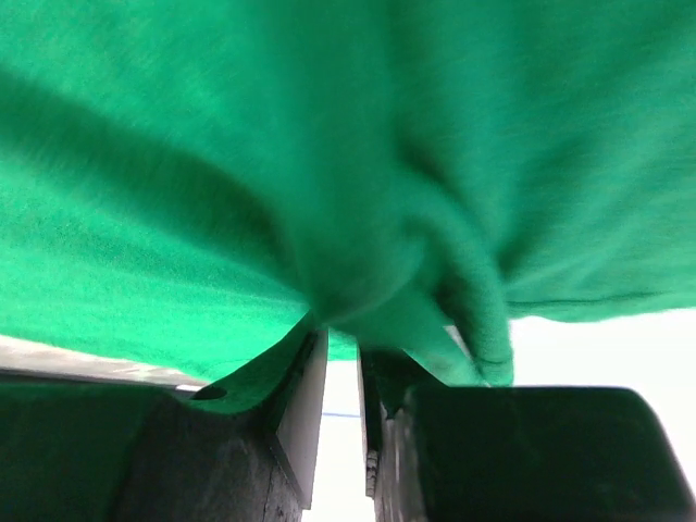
Question: How far is the green cloth at pixel (407, 168) from my fingertips? Tell me briefly.
Answer: Around 0.064 meters, I'd say.

